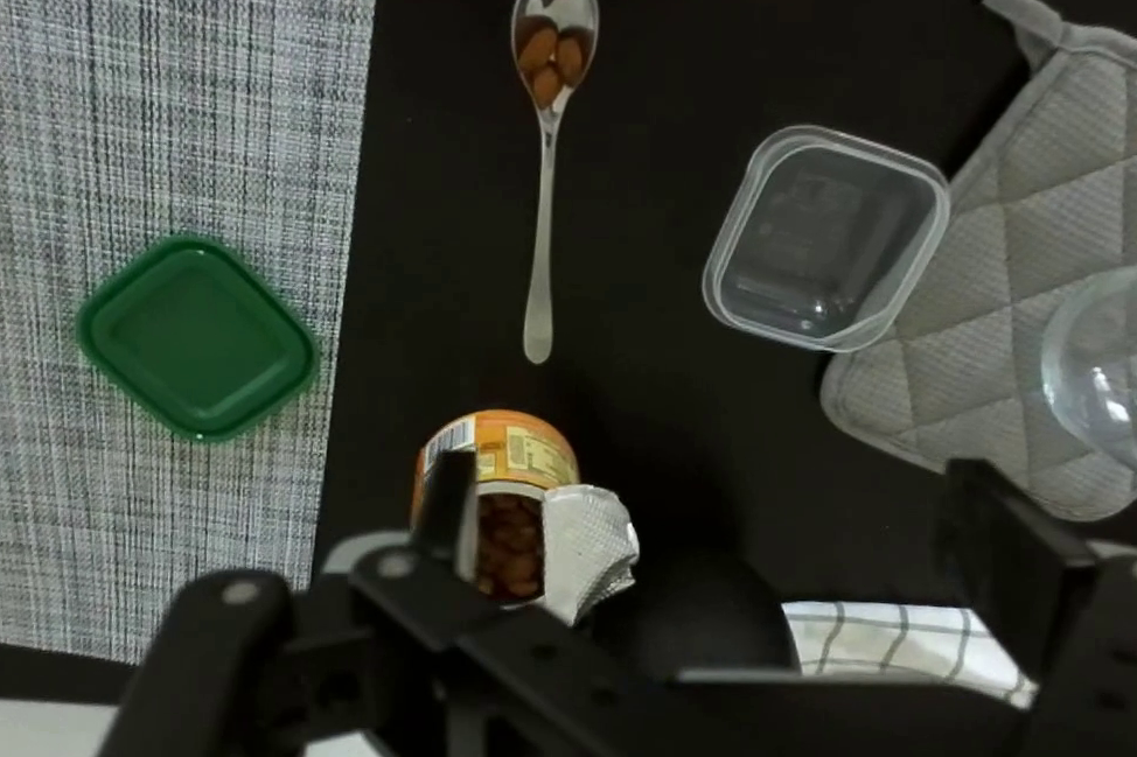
Test: the square green lid width greater than 5 cm? Format: JSON
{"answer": true}
Kindly provide the distance between the square green lid @ <194, 337> and the silver spoon @ <552, 22>. Give it in cm. Format: JSON
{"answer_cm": 21.0}
How far off is the square green lid from whoever took this picture, in cm? Format: JSON
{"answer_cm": 39.0}
Depth of the silver spoon from the viewer, in cm? Format: JSON
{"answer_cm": 32.9}
